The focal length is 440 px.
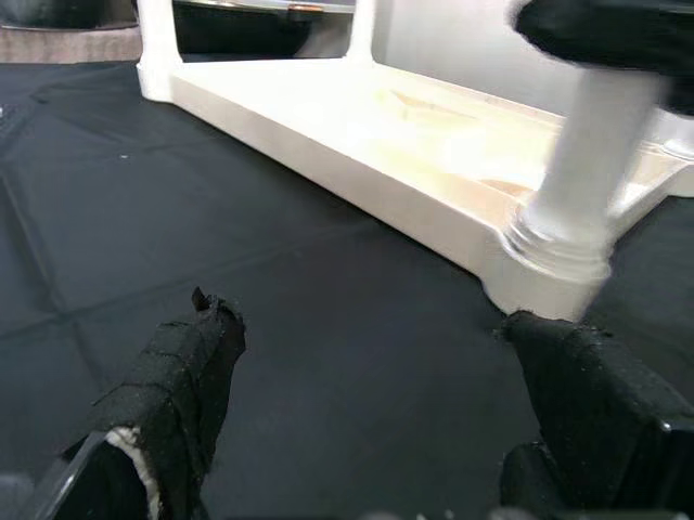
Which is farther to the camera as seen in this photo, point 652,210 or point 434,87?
point 434,87

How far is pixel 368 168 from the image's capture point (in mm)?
291

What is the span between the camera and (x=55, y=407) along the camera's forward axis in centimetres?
15.0

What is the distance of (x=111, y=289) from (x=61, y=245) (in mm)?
51

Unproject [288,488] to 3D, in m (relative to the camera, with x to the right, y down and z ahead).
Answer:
(-0.020, 0.069, 0.135)

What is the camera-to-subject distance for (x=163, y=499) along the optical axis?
6.5cm

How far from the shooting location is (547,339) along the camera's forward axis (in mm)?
90

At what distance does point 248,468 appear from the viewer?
5.48 inches

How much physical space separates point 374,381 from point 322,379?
2.1 centimetres

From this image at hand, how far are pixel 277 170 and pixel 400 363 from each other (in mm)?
210

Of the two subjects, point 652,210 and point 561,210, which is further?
point 652,210

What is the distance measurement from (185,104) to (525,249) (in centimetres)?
37.4

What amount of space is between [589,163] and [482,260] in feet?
0.253

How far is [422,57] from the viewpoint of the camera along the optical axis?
769 mm

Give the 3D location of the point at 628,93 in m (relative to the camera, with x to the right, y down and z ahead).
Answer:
(0.108, -0.066, 0.173)

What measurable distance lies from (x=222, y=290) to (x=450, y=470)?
12.8 cm

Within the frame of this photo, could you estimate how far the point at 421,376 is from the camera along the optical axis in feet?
0.593

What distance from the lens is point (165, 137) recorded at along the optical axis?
0.378 m

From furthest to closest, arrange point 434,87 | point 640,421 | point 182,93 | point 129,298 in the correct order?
point 434,87 → point 182,93 → point 129,298 → point 640,421

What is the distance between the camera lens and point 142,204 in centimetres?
27.6

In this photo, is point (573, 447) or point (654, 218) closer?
point (573, 447)

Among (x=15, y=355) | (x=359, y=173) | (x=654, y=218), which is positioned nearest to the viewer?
(x=15, y=355)

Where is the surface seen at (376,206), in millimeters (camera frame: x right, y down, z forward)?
(16, -36, 296)
